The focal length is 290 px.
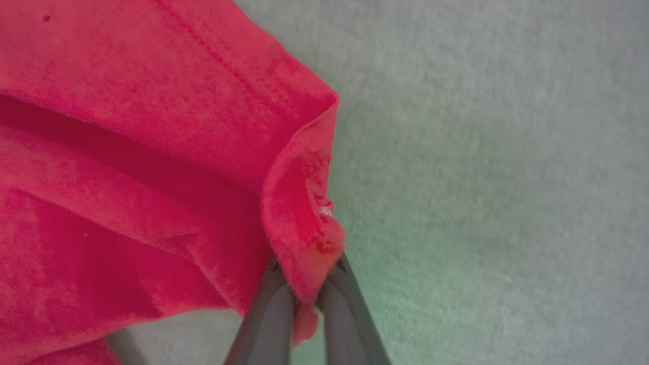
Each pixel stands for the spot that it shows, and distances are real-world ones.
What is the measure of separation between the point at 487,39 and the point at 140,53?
13.0cm

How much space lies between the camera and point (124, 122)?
9.3 centimetres

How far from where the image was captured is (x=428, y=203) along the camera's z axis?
117mm

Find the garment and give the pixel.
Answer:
(301,211)

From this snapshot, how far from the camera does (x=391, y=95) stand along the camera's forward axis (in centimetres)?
11.0

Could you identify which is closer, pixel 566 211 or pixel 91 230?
pixel 91 230

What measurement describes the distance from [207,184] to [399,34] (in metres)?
0.089

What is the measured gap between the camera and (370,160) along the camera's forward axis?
111 millimetres

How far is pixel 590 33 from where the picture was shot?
129 mm

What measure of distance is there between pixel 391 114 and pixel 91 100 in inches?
4.13

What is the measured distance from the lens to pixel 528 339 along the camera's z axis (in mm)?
137

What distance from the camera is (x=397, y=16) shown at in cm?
10.9

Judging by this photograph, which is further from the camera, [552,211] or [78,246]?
[552,211]

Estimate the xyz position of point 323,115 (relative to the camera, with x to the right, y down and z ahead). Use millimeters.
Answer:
(-1, -23, 101)

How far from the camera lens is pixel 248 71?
0.325 feet

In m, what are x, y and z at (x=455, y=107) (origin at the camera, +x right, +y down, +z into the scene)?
(0.051, -0.030, 0.116)

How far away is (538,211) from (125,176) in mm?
163
